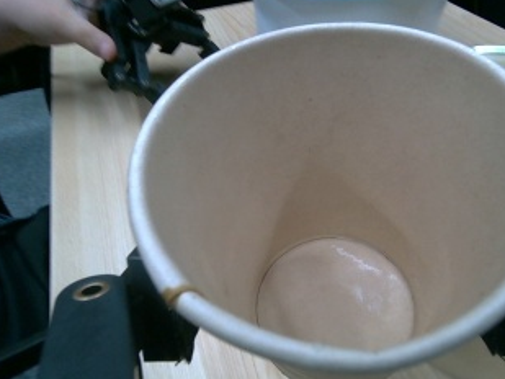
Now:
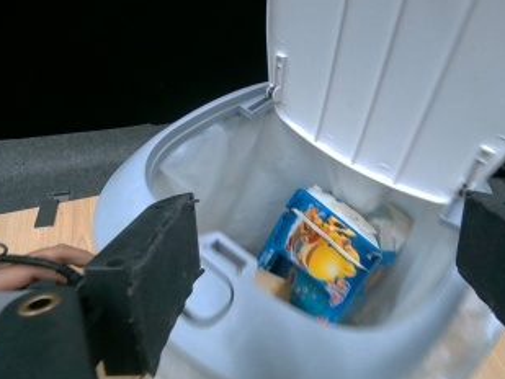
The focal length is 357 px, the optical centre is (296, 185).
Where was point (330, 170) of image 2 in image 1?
out of view
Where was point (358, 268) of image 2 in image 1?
out of view
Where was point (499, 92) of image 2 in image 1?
out of view
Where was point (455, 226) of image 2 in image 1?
out of view
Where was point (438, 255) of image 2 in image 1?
out of view
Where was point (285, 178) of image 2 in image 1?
out of view
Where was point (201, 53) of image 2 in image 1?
out of view
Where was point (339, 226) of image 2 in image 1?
out of view
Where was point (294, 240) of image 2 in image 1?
out of view
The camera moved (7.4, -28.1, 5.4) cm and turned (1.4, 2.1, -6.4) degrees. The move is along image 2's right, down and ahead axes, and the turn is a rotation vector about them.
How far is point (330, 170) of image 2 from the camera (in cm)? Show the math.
Match in image 1: out of view, so can't triangulate
Depth by eye ≈ 29.1 cm
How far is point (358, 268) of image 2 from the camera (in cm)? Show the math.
Match in image 1: out of view, so can't triangulate
Depth by eye ≈ 27.2 cm
